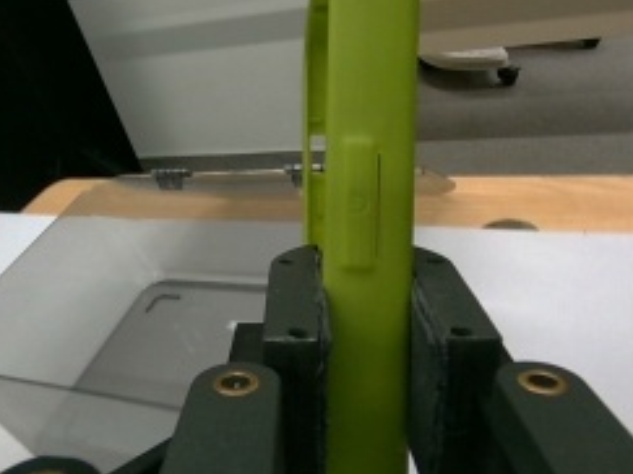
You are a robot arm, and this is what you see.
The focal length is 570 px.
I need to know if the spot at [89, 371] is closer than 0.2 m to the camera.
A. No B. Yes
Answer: A
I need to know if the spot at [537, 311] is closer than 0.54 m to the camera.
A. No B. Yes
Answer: B
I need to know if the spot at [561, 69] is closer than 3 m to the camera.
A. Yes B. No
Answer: A
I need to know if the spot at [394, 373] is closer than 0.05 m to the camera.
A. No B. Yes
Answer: A
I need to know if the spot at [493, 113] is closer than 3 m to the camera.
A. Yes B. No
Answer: A
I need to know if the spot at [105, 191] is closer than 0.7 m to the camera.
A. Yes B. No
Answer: A
